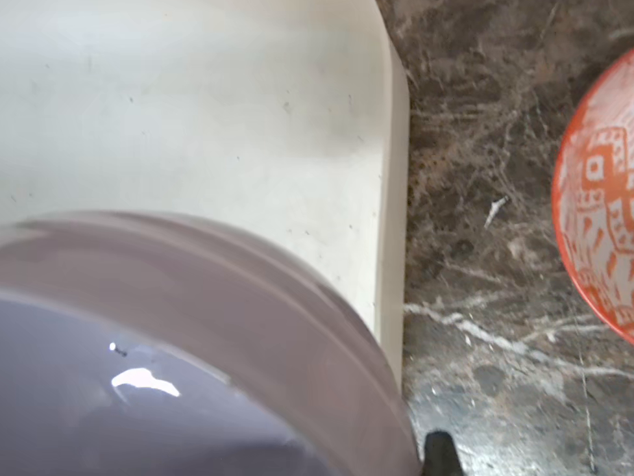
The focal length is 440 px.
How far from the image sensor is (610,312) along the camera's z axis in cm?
15.0

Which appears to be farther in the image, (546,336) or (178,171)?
(178,171)

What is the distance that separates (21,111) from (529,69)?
30.5 cm

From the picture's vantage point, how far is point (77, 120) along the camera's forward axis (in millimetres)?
297

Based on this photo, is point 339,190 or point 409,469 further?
point 339,190

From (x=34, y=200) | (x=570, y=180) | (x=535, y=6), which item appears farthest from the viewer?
(x=34, y=200)

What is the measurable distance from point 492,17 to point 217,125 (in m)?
0.159

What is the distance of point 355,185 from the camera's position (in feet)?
0.768

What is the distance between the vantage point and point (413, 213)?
0.227 m

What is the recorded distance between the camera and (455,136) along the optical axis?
21.2 cm

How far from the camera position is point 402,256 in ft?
0.751

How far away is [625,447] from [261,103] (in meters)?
0.256

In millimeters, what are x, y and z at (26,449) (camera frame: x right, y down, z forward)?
(-69, 48, 129)

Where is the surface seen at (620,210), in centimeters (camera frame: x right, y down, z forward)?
(14.0, -1.2, 17.7)

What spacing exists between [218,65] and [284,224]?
9.0 centimetres

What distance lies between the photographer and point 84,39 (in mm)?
284

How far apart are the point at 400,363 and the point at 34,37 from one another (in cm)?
28.0

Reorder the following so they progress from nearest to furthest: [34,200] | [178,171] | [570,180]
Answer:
[570,180], [178,171], [34,200]

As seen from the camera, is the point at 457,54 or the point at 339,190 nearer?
the point at 457,54

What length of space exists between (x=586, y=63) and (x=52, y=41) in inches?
11.93

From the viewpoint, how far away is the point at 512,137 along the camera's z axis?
20.1 cm

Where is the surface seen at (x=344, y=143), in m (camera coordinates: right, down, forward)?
(0.017, -0.048, 0.233)

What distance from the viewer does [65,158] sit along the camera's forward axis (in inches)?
11.99
